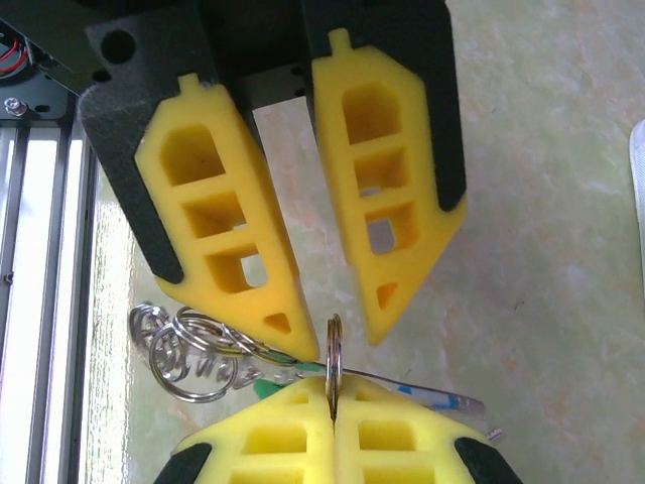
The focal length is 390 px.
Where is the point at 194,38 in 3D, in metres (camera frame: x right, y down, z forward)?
(-0.024, -0.037, 0.071)

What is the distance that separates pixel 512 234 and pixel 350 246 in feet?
1.026

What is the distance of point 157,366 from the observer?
0.886 feet

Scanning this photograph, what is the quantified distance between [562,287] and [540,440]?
5.03 inches

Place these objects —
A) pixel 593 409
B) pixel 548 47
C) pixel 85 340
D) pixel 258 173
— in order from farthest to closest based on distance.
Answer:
1. pixel 548 47
2. pixel 593 409
3. pixel 85 340
4. pixel 258 173

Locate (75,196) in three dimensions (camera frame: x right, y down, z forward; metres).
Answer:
(-0.192, -0.036, 0.298)

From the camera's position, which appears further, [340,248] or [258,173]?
[340,248]

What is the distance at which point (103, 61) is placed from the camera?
7.1 centimetres

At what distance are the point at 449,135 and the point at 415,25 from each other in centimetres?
2.1

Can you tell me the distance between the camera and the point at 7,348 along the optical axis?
0.264 metres

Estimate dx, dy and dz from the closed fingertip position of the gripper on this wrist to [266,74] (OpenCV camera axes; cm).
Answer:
(-1.8, -8.2, 1.2)

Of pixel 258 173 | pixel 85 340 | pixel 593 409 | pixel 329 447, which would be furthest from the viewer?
pixel 593 409

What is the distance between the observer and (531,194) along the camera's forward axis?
0.365 metres

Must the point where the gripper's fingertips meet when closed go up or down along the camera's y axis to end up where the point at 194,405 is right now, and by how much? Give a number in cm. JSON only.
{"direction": "down", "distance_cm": 7.6}

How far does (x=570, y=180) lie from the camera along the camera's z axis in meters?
0.377

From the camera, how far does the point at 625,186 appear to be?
0.385 meters

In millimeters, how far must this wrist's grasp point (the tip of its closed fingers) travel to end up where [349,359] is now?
209

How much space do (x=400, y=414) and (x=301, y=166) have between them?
28.1 cm

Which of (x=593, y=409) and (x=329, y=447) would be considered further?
(x=593, y=409)

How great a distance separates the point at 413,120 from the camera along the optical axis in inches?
2.99

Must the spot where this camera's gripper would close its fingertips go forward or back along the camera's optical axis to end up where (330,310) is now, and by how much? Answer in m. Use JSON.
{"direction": "forward", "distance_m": 0.211}

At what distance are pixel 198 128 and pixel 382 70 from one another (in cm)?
3.6

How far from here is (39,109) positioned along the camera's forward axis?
1.008ft

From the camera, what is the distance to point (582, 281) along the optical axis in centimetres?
34.7

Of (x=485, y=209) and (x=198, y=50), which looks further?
(x=485, y=209)

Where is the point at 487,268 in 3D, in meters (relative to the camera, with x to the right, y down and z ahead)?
(0.139, 0.022, 0.335)

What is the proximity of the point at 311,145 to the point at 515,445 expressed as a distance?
28.9 cm
